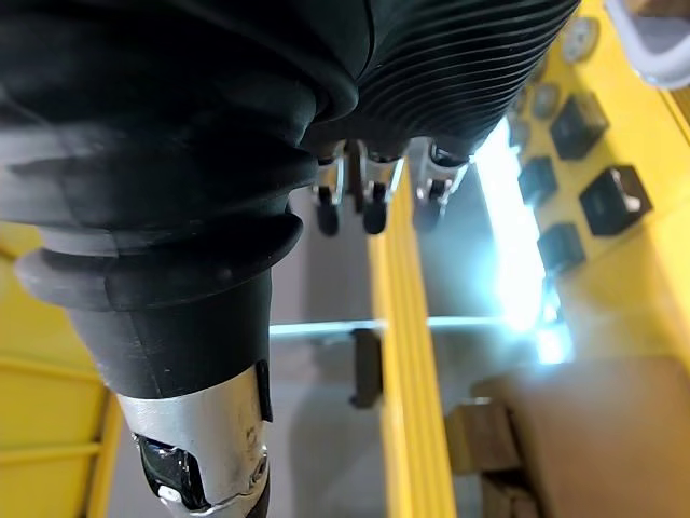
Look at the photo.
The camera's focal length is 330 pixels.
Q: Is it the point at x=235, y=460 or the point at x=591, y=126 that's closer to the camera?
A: The point at x=235, y=460
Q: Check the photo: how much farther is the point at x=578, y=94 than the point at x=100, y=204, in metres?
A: 0.676 metres
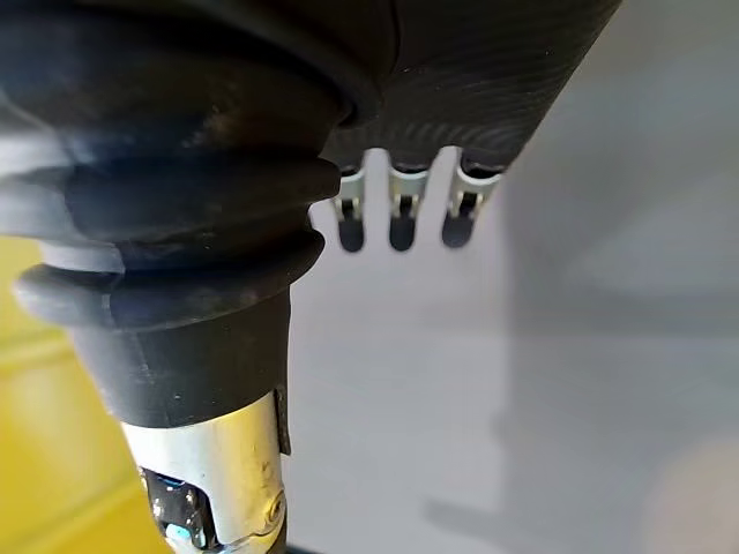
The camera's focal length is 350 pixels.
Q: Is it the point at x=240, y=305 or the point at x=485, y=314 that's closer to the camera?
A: The point at x=240, y=305
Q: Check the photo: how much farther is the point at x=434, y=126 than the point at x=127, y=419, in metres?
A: 0.022 metres
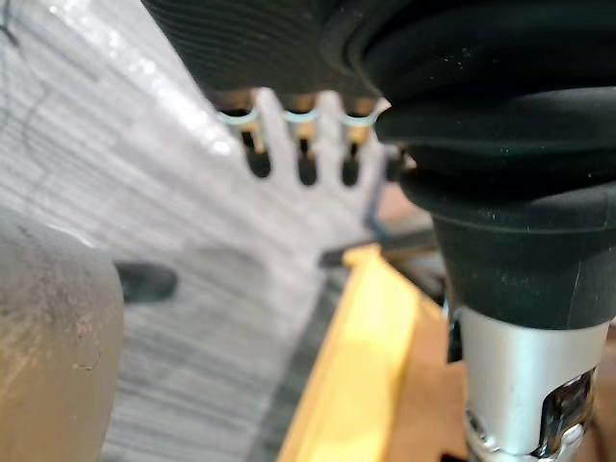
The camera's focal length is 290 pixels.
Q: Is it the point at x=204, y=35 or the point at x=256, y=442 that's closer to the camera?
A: The point at x=204, y=35
